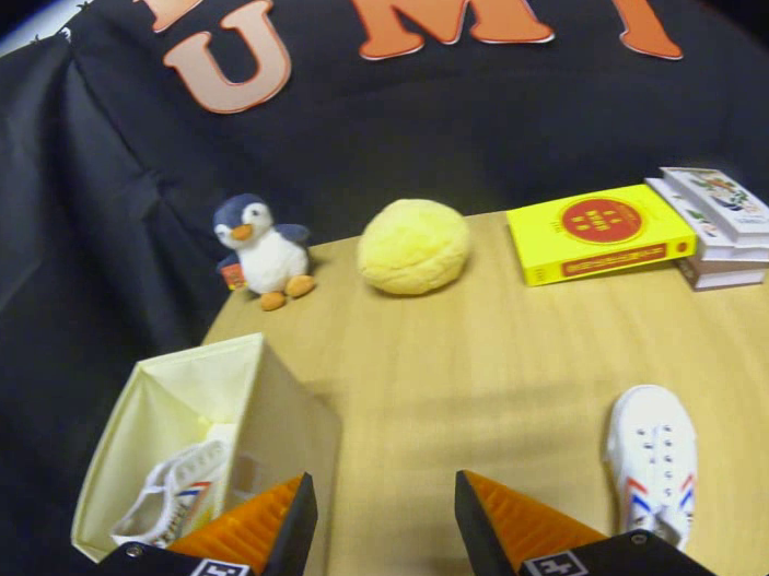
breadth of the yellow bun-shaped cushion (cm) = 14.8
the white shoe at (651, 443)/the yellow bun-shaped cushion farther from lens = yellow bun-shaped cushion
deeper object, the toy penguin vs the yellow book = toy penguin
